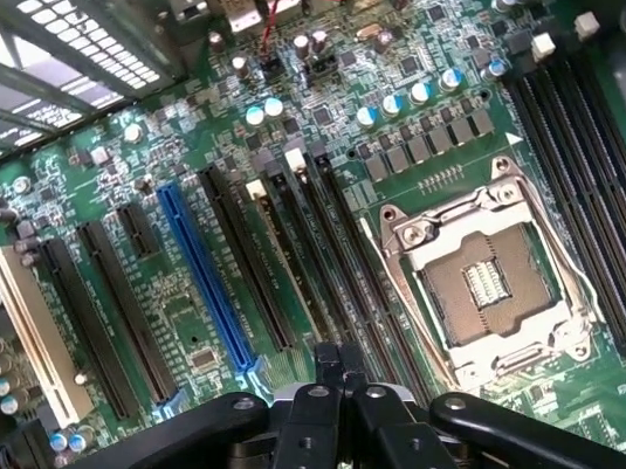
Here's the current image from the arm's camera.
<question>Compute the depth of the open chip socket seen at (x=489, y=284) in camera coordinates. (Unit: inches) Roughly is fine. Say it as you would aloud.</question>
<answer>eight inches</answer>
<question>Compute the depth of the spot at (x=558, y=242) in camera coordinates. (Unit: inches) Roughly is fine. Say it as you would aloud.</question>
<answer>eight inches</answer>
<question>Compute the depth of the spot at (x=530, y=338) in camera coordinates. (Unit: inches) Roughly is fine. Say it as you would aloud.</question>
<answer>eight inches</answer>
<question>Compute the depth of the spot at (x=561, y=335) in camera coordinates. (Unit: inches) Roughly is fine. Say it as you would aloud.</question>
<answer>eight inches</answer>
